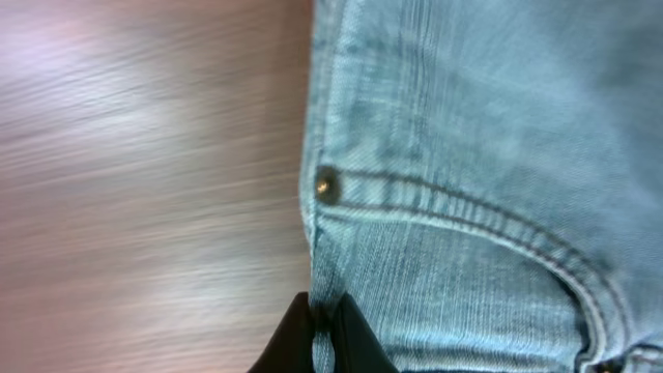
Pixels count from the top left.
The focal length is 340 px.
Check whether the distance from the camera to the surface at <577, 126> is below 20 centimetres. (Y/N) Y
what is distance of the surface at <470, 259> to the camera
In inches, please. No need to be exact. Around 5 inches
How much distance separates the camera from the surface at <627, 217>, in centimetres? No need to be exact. Around 12 centimetres
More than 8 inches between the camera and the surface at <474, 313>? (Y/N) N
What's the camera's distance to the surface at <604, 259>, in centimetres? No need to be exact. Around 12 centimetres
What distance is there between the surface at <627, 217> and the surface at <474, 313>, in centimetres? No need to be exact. Around 6 centimetres
